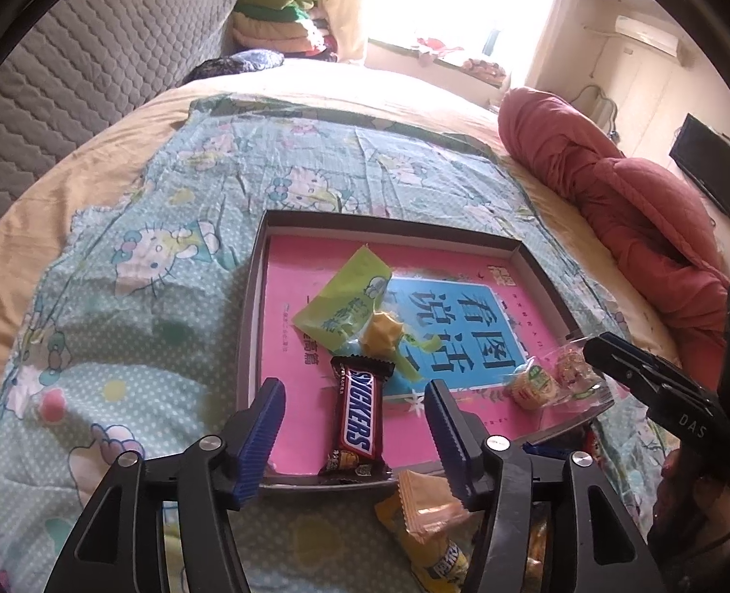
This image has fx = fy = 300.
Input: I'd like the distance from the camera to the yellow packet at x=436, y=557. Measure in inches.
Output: Maybe 4.3 inches.
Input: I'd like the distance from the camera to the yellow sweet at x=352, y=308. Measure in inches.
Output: Maybe 8.3 inches.
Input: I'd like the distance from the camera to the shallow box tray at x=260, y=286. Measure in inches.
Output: Maybe 8.7 inches.
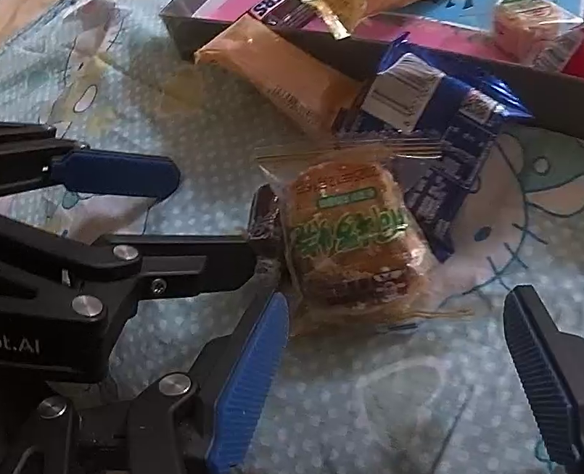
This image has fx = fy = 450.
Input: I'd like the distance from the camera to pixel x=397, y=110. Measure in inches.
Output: Maybe 6.0 inches.
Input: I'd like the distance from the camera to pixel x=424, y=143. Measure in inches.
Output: Maybe 5.9 inches.
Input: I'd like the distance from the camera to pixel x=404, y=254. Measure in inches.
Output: Maybe 5.3 inches.
